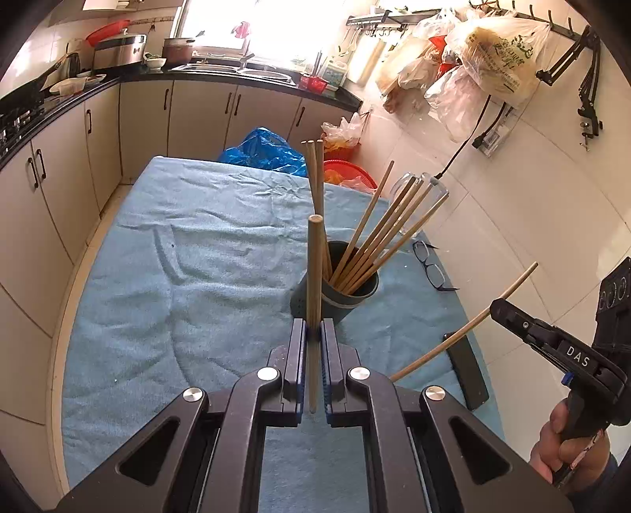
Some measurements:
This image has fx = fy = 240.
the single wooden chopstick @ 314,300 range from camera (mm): 116
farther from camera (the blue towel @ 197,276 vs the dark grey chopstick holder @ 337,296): blue towel
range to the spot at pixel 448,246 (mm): 674
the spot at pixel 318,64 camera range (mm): 1309
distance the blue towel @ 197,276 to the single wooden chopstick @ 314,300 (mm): 244
